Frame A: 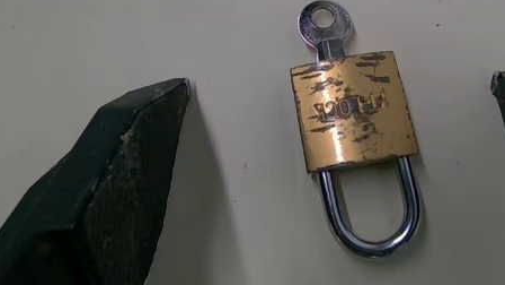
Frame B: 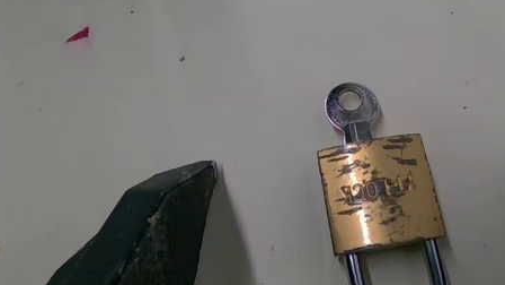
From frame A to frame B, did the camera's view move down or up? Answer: up
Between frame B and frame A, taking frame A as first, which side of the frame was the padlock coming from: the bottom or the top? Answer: the top
